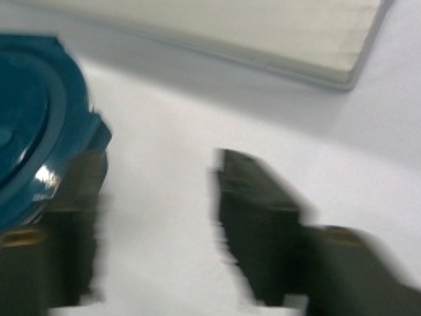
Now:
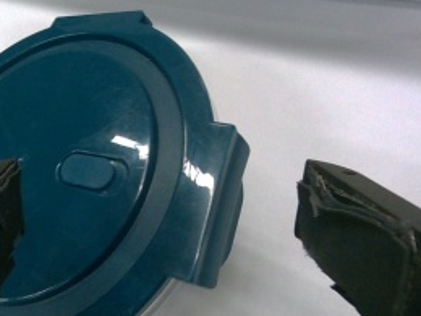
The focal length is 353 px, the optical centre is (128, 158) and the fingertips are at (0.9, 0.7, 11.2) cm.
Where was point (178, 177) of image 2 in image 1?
[56, 142]
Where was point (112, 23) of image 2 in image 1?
[32, 43]
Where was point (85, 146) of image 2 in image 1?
out of view
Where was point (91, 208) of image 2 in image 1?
out of view
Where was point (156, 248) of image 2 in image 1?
[31, 184]
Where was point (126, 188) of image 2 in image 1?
[18, 148]
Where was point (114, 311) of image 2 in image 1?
out of view
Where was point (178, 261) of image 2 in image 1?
[44, 191]
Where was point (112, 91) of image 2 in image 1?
[21, 86]
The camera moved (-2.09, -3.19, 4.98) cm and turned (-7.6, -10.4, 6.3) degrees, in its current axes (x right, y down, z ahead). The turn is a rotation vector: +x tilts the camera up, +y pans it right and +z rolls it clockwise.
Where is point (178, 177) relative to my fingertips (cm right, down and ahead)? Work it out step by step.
Same point in image 1: (56, 142)
Lens distortion: small
Corrected for the turn = (56, 142) rotated by (7.6, 10.4, -6.3) degrees = (117, 100)
Shift in y = 100 - 177 = -77 px
Pixels from centre = 100 - 158 = -58 px
Depth = (focal length * move down - pixels from centre * move ahead) / shift = (353 * (-3.19) - (-58) * 4.98) / (-77) = (-1126.07 - (-288.84)) / (-77) = -837.23 / (-77) = 10.9 cm
Right of the camera = (x - centre x) * depth / focal length = (178 - 128) * 10.9 / 353 = 1.5 cm
Down from the camera = (y - centre y) * depth / focal length = (177 - 158) * 10.9 / 353 = 0.6 cm
From the fingertips = (right, down, depth) - fingertips = (1.5, 0.6, 10.9) - (0.9, 0.7, 11.2) = (0.6, -0.1, -0.3) cm
Would closing now pinch that exact spot? yes
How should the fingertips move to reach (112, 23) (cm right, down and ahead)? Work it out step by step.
Same point in image 1: (32, 43)
Lens distortion: small
Corrected for the turn = (32, 43) rotated by (7.6, 10.4, -6.3) degrees = (80, 2)
Shift in x = 80 - 112 = -32 px
Pixels from centre = 80 - 128 = -48 px
Depth = (focal length * move right - pixels from centre * move ahead) / shift = (353 * (-2.09) - (-48) * 4.98) / (-32) = (-737.77 - (-239.04)) / (-32) = -498.73 / (-32) = 15.6 cm
Right of the camera = (x - centre x) * depth / focal length = (112 - 128) * 15.6 / 353 = -0.7 cm
Down from the camera = (y - centre y) * depth / focal length = (23 - 158) * 15.6 / 353 = -6.0 cm
From the fingertips = (right, down, depth) - fingertips = (-0.7, -6.0, 15.6) - (0.9, 0.7, 11.2) = (-1.6, -6.7, 4.4) cm
Would closing now pinch that exact spot? no
